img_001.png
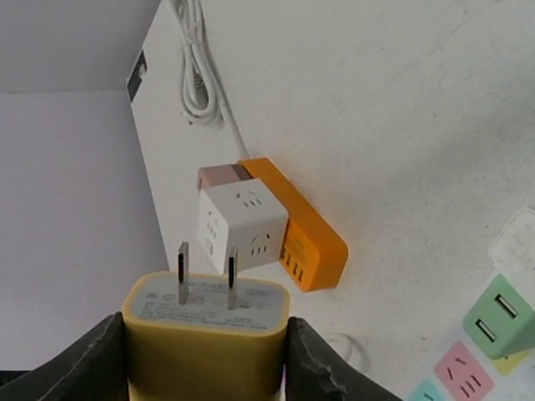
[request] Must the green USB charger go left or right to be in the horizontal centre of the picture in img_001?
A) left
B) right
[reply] A
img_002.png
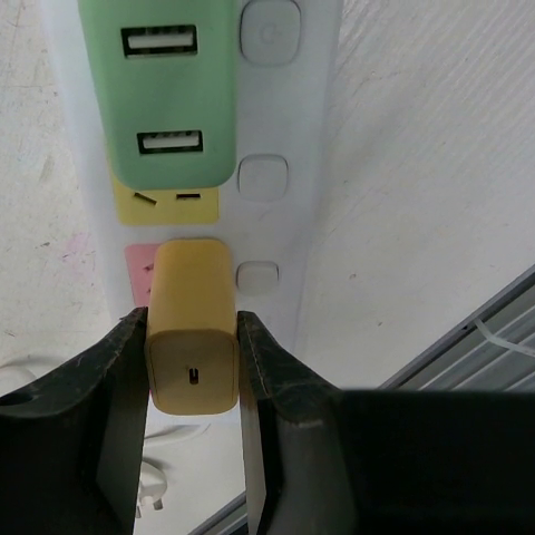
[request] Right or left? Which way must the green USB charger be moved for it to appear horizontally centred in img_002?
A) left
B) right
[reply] B
